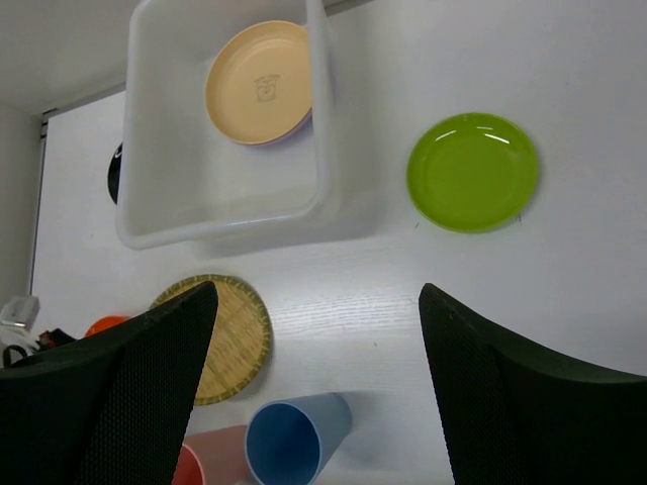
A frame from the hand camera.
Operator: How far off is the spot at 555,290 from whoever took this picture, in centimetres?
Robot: ~43.8 cm
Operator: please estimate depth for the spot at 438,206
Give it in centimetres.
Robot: ~49.6 cm
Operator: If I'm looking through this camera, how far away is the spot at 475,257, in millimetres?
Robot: ~475 mm
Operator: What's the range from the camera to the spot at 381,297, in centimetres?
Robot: ~50.9 cm
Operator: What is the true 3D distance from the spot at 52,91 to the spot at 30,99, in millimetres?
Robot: ~63 mm
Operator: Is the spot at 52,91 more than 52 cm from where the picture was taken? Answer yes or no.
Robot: yes
